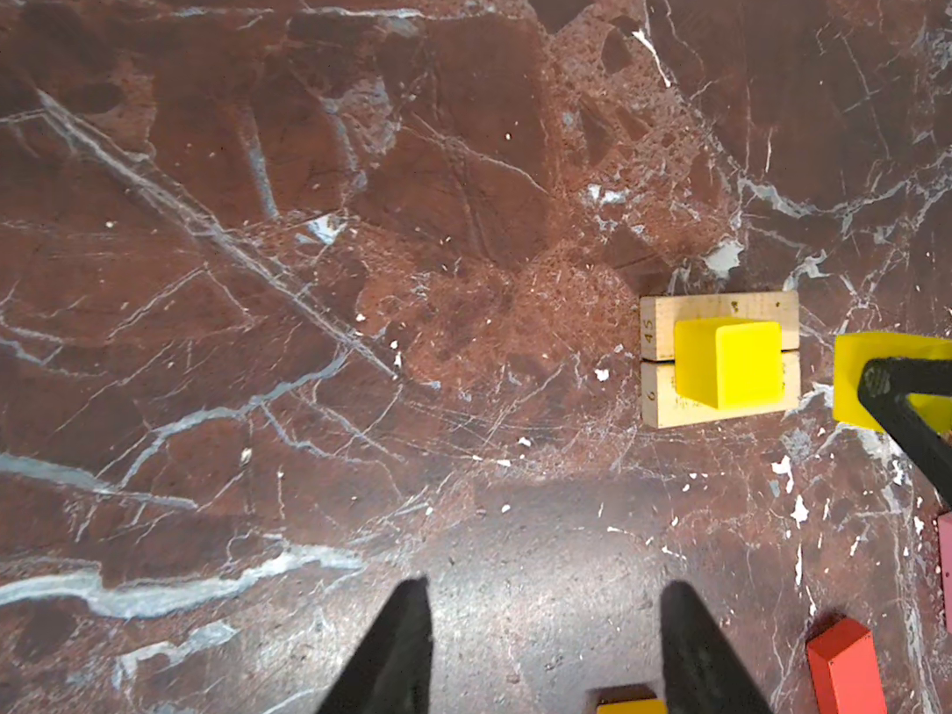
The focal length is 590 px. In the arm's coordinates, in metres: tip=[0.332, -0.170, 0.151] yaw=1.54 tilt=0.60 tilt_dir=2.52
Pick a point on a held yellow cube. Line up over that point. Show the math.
Held yellow cube: at (901, 347)
Spot straight below the gripper: (413, 434)
Error right in the image ≈ 0.161 m
Error up in the image ≈ 0.033 m
Image right, in the arm's axes = (cos(yaw), sin(yaw)) = (cos(1.54), sin(1.54)) = (0.031, 1.000)
Image up, in the arm's axes = (-sin(yaw), cos(yaw)) = (-1.000, 0.031)
Move = error right × image right + error up × image up = 0.161 × (0.031, 1.000) + 0.033 × (-1.000, 0.031) = (-0.028, 0.162) m
Goal = tip + move = (0.332, -0.170) + (-0.028, 0.162) = (0.304, -0.008) m
Length of the move = √((-0.028)² + 0.162²) = 0.164 m
Lined up before moving (within 0.02 m)? 0.164 ≥ 0.02, so no
